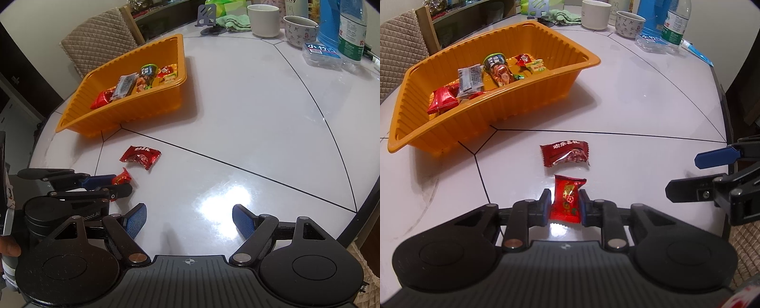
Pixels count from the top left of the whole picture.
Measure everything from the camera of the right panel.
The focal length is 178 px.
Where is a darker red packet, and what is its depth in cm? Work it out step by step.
Location: (565, 153)
Endpoints: (542, 155), (589, 149)
Size in pixels = sqrt((589 - 542)**2 + (155 - 149)**2) = 47 px
Actual size ~ 5.2 cm
Depth = focal length * actual size / size in pixels = 178 * 5.2 / 47 = 19.7 cm
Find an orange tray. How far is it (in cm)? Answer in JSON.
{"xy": [527, 104], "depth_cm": 22.1}
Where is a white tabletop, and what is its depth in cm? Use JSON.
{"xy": [629, 113], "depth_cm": 24.6}
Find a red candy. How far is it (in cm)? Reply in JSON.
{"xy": [567, 199], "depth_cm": 14.9}
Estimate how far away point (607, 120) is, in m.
0.24
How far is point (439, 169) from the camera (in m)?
0.18
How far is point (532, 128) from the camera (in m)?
0.22
